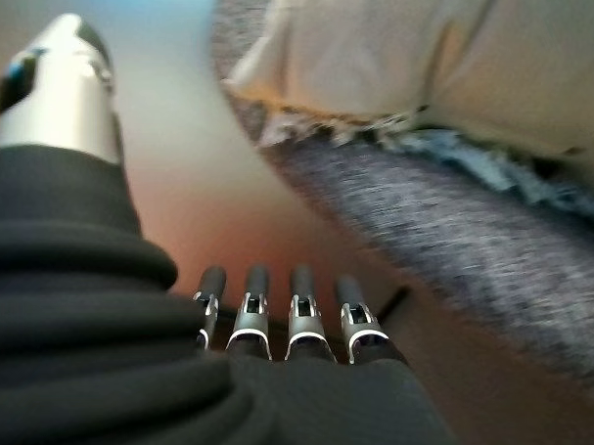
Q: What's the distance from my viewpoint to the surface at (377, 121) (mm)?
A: ~208 millimeters
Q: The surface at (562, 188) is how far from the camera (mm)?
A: ~218 millimeters
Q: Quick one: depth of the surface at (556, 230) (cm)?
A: ~19.7 centimeters
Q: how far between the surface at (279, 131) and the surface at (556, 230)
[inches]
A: ~7.0 inches
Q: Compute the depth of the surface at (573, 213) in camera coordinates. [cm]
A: ~21.8 centimeters
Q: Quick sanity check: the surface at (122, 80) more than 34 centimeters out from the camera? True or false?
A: True
